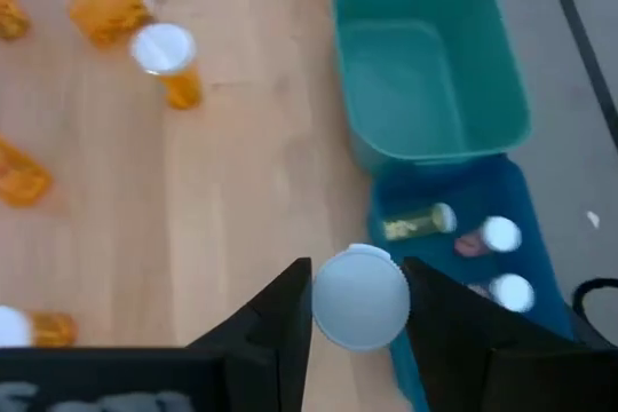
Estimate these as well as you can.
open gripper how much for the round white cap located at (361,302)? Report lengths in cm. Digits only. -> 2.6
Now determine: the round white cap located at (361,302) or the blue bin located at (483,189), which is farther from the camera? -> blue bin
